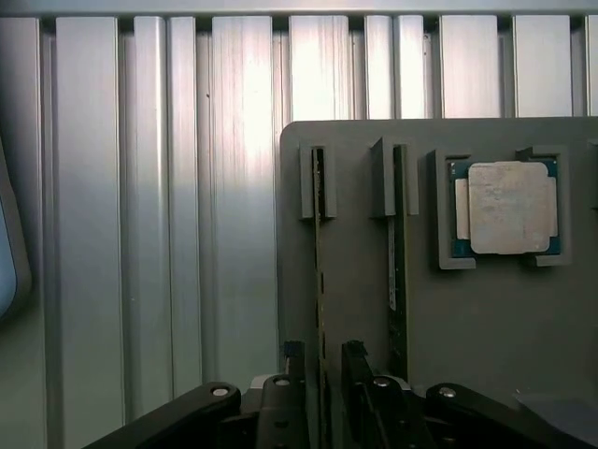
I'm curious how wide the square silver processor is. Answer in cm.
about 4.1 centimeters

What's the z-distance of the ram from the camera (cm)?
about 17.0 centimeters

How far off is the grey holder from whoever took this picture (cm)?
about 18.2 centimeters

